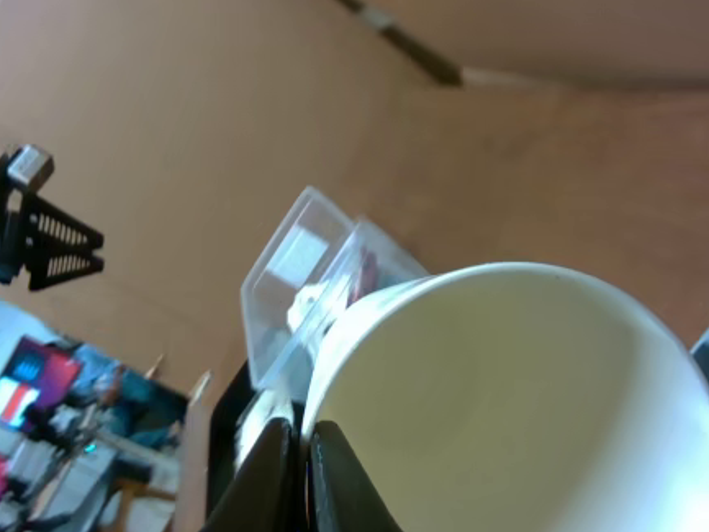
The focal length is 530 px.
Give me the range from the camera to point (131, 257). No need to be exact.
1.01 meters
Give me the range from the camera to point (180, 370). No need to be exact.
1.12 meters
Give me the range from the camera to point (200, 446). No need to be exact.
0.92 meters
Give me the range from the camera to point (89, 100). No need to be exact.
0.91 meters
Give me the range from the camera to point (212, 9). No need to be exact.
0.90 meters
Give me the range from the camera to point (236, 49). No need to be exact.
0.94 meters
